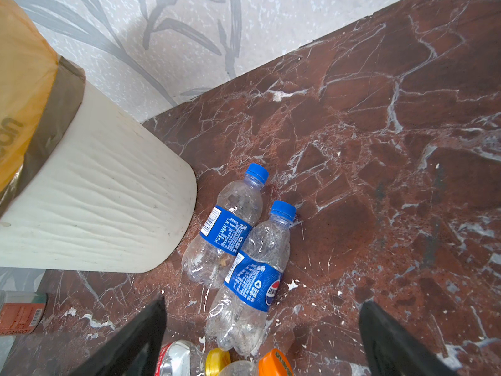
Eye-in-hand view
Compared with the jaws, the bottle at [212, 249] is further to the left in the image.
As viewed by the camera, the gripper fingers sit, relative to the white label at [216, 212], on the right.
